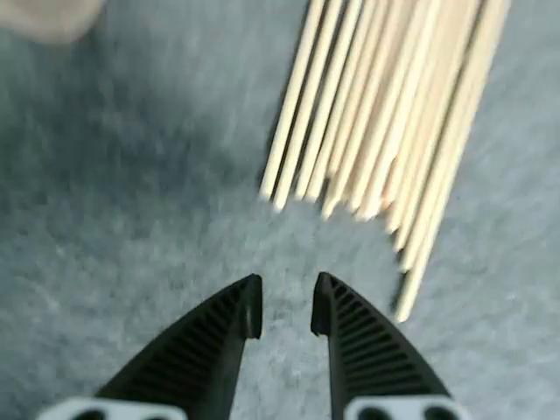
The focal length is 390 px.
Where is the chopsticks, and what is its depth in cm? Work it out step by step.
Location: (376, 122)
Edge pixels: (282, 106), (459, 163)
Apparent size = sqrt((459 - 282)**2 + (163 - 106)**2) = 186 px
True size ~ 8.9 cm
Depth = focal length * true size / apparent size = 390 * 8.9 / 186 = 18.7 cm
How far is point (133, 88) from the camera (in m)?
0.176
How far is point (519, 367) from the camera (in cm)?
19.1
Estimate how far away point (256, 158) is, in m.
0.181
